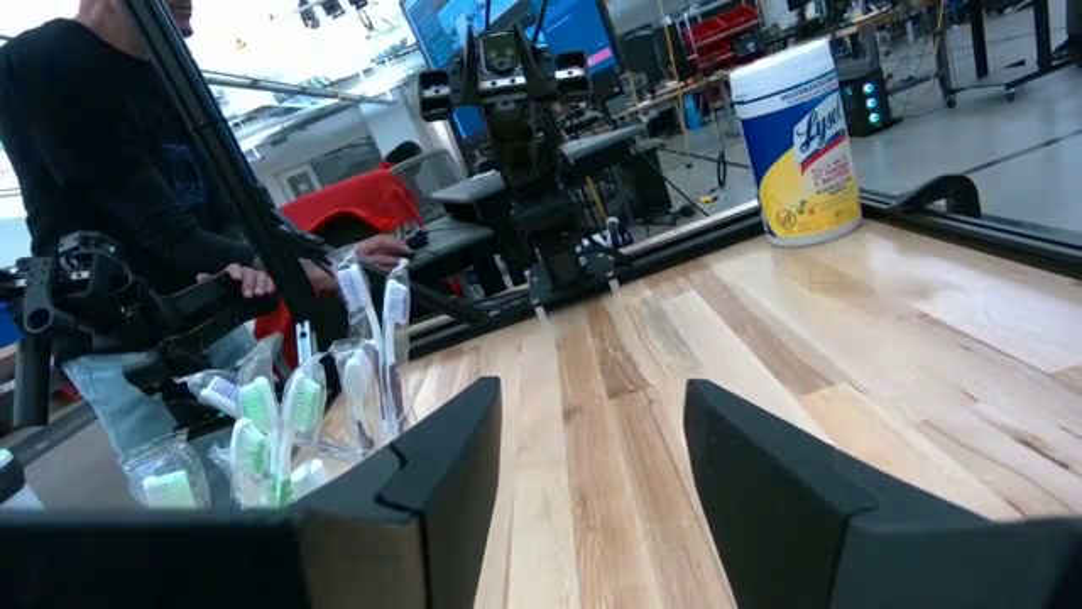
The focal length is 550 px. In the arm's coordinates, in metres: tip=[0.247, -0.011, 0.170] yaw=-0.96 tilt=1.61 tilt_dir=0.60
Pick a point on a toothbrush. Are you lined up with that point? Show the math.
Toothbrush: pixel (257, 391)
Spot straight below the gripper: below the picture
Error right in the picture ≈ -0.186 m
Error up in the picture ≈ 0.173 m
Picture right, in the arm's axes = (cos(yaw), sin(yaw)) = (cos(-0.96), sin(-0.96)) = (0.574, -0.819)
Picture up, in the arm's axes = (-sin(yaw), cos(yaw)) = (0.819, 0.574)
Move = error right × picture right + error up × picture up = -0.186 × (0.574, -0.819) + 0.173 × (0.819, 0.574) = (0.035, 0.252) m
Target = tip + move = (0.247, -0.011) + (0.035, 0.252) = (0.282, 0.241) m
Distance to move = √(0.035² + 0.252²) = 0.254 m
Lined up (within 0.02 m)? 0.254 ≥ 0.02, so no
